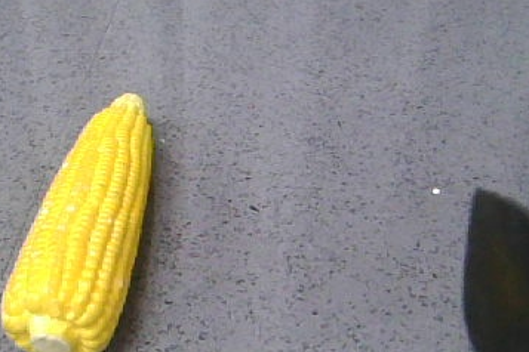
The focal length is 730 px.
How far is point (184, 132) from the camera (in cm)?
46.4
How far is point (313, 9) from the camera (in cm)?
60.5
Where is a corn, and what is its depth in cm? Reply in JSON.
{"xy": [67, 287], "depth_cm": 30.2}
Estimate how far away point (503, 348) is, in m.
0.105
